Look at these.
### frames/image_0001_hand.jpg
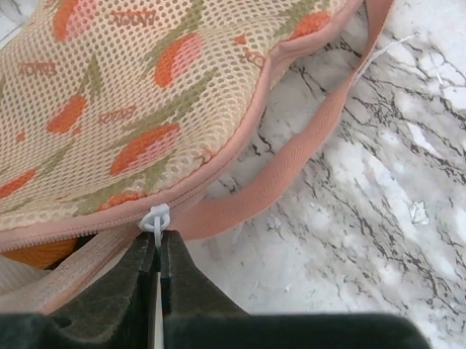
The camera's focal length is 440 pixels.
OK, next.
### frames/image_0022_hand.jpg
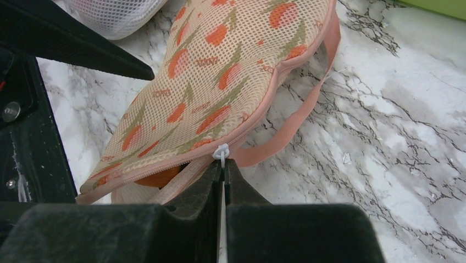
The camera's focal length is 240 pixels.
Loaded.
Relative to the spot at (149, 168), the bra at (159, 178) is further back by 3.1 cm.
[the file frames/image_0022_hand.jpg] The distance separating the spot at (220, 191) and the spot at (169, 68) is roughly 15.6 cm.
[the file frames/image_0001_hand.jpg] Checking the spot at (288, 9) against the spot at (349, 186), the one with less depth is the spot at (288, 9).
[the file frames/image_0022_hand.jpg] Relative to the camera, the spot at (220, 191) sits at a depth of 9.0 cm.
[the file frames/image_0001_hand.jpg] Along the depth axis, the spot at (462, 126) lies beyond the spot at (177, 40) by 4.3 cm.
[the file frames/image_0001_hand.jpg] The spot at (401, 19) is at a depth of 24.2 cm.
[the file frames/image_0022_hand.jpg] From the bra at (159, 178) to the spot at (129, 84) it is 18.4 cm.
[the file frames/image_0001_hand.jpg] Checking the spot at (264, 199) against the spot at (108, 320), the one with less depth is the spot at (108, 320).
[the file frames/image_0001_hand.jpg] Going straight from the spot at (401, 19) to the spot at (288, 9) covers 8.5 cm.
